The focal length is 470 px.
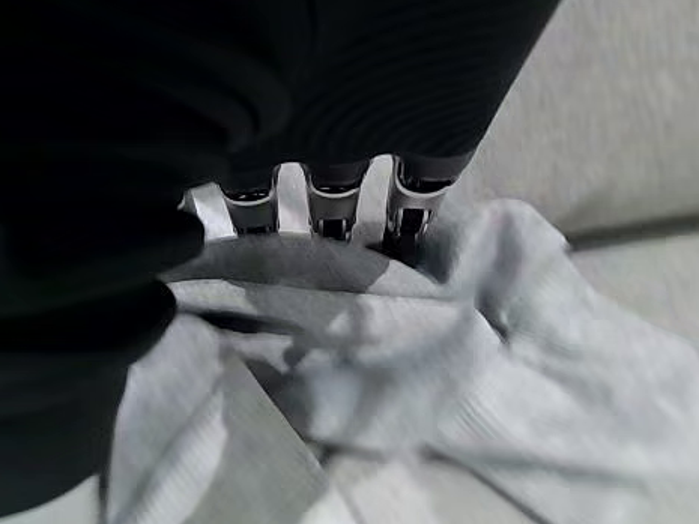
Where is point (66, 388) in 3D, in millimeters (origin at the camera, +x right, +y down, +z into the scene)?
(-34, 15, 54)

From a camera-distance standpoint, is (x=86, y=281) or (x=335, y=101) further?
(x=335, y=101)

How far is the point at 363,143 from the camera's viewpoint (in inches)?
3.25

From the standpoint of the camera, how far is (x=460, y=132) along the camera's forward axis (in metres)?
0.086

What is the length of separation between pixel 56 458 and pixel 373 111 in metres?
0.067

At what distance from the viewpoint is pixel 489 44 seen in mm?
66

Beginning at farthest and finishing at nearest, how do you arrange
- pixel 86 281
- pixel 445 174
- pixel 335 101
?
pixel 445 174, pixel 335 101, pixel 86 281

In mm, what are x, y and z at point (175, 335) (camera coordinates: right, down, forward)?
(-51, 21, 133)

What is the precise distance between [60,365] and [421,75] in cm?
5.9

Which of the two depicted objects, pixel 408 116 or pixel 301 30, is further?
pixel 408 116

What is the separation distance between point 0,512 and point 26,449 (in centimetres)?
1.2

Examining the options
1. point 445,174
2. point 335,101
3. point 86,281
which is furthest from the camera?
point 445,174

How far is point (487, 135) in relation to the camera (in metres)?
0.149

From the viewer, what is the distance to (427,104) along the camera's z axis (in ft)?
0.247

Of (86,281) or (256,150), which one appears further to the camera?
(256,150)

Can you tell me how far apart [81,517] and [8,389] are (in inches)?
1.25

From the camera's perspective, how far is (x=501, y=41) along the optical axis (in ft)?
0.217

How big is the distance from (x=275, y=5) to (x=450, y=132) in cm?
4.1

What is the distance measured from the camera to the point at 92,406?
59 mm

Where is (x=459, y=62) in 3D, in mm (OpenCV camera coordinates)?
(14, -26, 68)

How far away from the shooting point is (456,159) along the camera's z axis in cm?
9.9

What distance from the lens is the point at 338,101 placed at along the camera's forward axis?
0.071 m
